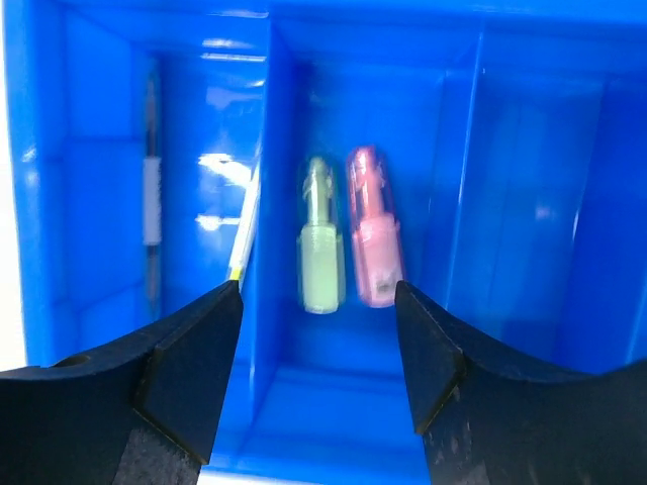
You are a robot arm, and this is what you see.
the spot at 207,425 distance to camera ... 11 cm.
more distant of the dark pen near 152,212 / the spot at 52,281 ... The dark pen near 152,212.
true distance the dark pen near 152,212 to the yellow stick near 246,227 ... 5 cm.
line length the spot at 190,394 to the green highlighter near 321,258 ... 12 cm.
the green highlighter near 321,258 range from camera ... 21 cm.
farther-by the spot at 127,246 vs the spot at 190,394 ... 11 cm.
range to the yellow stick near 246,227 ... 23 cm.
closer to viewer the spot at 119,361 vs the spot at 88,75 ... The spot at 119,361.
